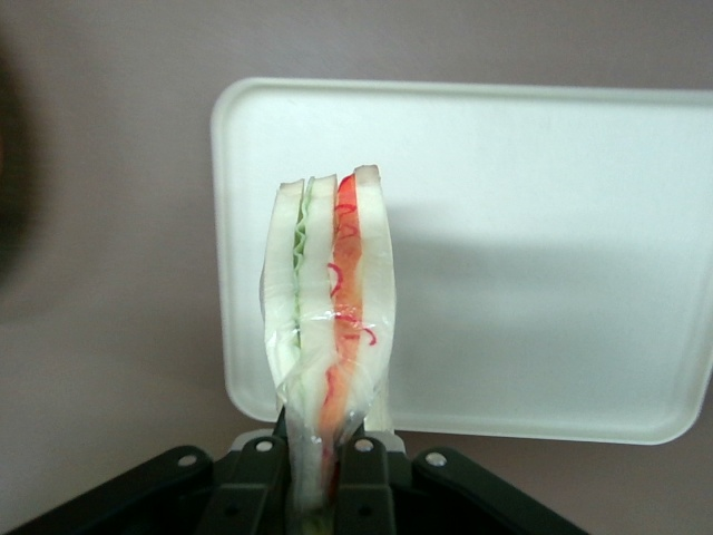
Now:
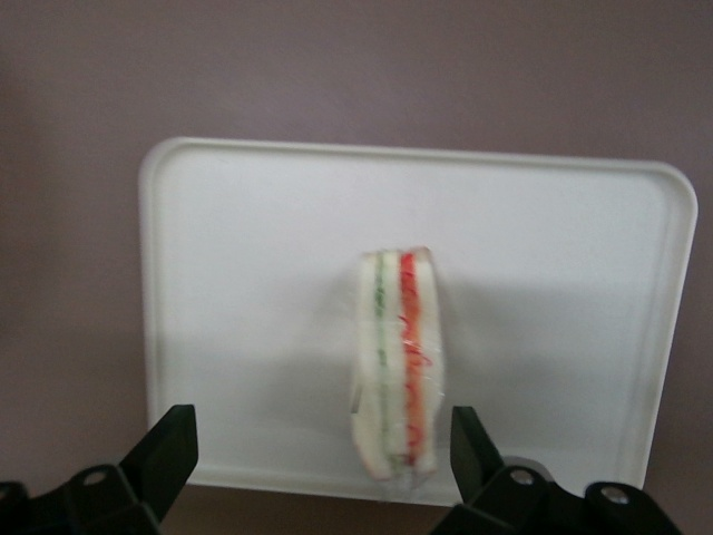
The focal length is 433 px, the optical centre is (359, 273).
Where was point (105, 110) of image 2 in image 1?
[173, 52]
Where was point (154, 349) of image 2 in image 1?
[227, 290]
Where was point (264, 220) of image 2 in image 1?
[335, 161]
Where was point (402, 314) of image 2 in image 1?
moved
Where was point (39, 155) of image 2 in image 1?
[109, 100]
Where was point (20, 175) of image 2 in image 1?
[91, 121]
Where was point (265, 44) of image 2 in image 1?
out of view
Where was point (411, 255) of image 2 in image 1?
moved
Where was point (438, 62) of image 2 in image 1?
out of view
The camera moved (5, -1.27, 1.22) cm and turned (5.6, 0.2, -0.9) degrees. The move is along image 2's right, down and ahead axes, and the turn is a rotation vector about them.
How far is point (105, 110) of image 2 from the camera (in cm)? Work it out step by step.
Match in image 1: (173, 52)
Lens distortion: small
Without the rotation = (173, 52) rotated by (-5.6, -0.2, 0.9) degrees = (182, 100)
Shift in x = 182 − 105 = 77 px
Pixels from centre = 182 − 359 = -177 px
Depth = (focal length × move right − pixels from centre × move ahead) / shift = (433 × 5 − (-177) × 1.22) / 77 = (2165 − (-215.94)) / 77 = 2380.94 / 77 = 30.9 cm
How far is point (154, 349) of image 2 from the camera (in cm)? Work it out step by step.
Match in image 1: (227, 290)
Lens distortion: small
Without the rotation = (227, 290) rotated by (-5.6, -0.2, 0.9) degrees = (224, 331)
Shift in x = 224 − 154 = 70 px
Pixels from centre = 224 − 359 = -135 px
Depth = (focal length × move right − pixels from centre × move ahead) / shift = (433 × 5 − (-135) × 1.22) / 70 = (2165 − (-164.7)) / 70 = 2329.7 / 70 = 33.3 cm
